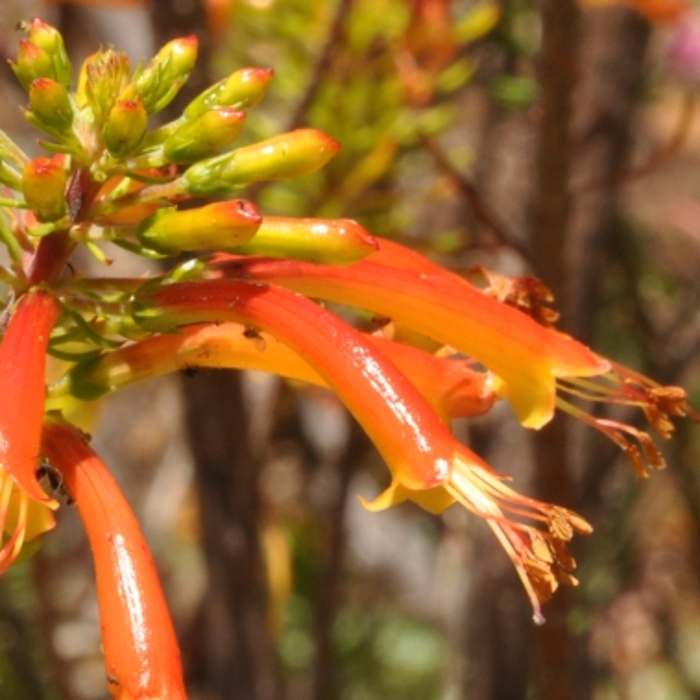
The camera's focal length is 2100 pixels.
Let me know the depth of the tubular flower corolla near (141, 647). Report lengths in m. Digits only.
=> 0.139
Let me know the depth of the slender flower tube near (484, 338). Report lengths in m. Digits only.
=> 0.153
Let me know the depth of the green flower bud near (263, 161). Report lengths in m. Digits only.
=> 0.144
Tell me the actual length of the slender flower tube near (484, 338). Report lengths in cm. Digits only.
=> 3.5
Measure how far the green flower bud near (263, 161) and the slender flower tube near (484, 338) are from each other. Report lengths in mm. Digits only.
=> 23
